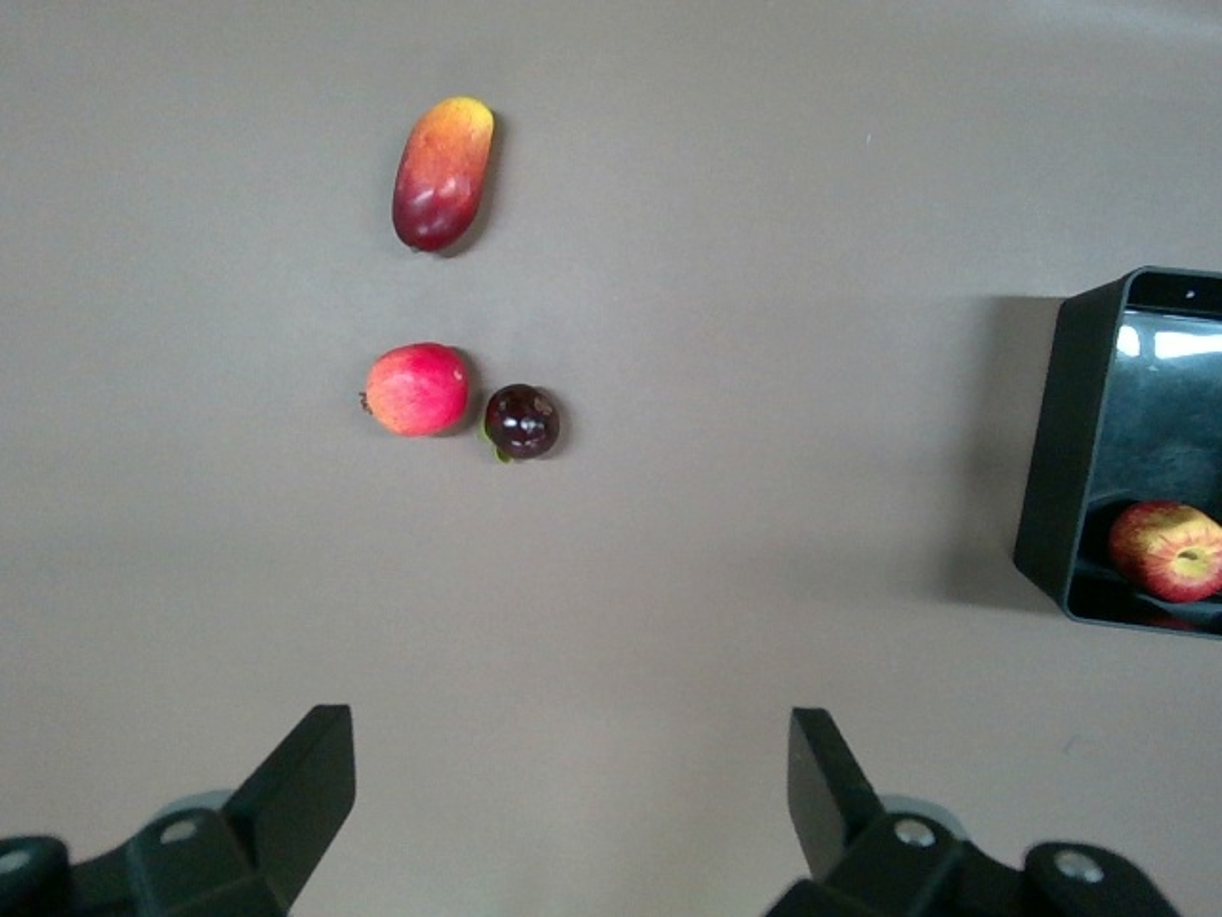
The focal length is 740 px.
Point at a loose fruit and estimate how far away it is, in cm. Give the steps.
Pixel: (417, 390)
Edges: (365, 389), (470, 389)
Apparent size = 470 - 365 = 105 px
Real size ≈ 8.1 cm
Distance = focal length * real size / apparent size = 740 * 8.1 / 105 = 57.1 cm
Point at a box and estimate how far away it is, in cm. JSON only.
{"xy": [1070, 461], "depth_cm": 52.6}
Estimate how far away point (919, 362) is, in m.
0.59
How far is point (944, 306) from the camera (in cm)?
58.5
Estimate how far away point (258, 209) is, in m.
0.63
